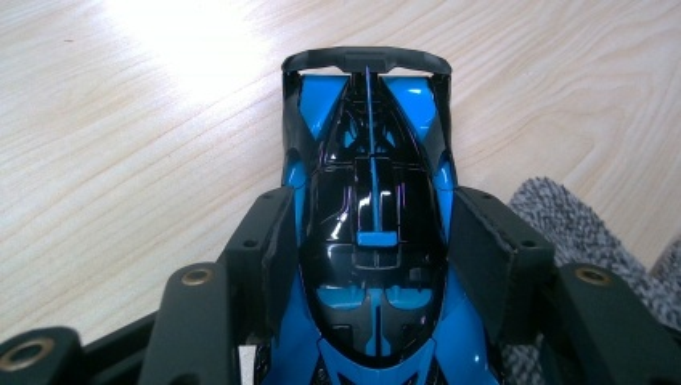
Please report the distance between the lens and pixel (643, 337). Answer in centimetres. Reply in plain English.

That's 5.1cm.

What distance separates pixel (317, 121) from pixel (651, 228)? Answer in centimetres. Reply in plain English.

14.5cm

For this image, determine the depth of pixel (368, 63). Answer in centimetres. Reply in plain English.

About 13.1cm.

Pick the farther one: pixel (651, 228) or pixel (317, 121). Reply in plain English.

Probably pixel (651, 228).

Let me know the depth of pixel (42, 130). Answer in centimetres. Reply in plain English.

16.1cm.

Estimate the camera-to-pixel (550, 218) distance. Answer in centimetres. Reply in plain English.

Estimated at 13.5cm.

